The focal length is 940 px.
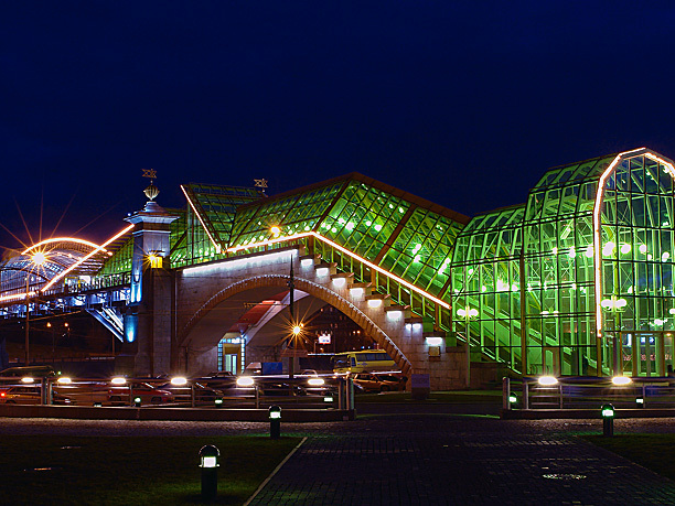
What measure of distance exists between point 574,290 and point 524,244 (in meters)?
3.59

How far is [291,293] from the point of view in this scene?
49355mm

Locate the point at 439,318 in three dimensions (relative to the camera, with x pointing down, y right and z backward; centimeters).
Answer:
(353, 553, -5104)

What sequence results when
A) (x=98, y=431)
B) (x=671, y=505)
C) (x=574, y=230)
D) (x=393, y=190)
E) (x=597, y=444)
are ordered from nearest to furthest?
(x=671, y=505), (x=597, y=444), (x=98, y=431), (x=574, y=230), (x=393, y=190)

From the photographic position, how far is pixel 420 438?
2151 centimetres

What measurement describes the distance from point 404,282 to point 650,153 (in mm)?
14307

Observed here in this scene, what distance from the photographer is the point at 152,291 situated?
226 ft

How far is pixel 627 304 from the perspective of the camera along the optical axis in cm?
4617

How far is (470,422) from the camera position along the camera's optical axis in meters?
26.2

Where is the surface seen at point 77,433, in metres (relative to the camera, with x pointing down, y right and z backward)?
(4.55, -6.53, -23.39)

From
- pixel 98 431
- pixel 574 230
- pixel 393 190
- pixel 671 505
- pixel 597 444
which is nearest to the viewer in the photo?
pixel 671 505

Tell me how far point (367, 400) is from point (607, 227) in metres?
15.5

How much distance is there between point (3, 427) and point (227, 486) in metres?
14.4

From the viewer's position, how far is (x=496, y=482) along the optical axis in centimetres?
1410

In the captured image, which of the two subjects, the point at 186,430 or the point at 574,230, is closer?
the point at 186,430

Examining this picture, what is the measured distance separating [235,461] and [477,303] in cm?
3636

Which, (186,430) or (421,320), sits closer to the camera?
(186,430)

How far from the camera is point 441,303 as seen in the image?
2034 inches

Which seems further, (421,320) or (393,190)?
(393,190)

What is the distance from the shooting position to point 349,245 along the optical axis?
5464cm

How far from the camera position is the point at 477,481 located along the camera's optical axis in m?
14.2

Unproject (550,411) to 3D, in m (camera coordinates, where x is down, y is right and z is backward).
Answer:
(4.45, 5.98, -26.46)

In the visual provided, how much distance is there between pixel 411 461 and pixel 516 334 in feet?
110
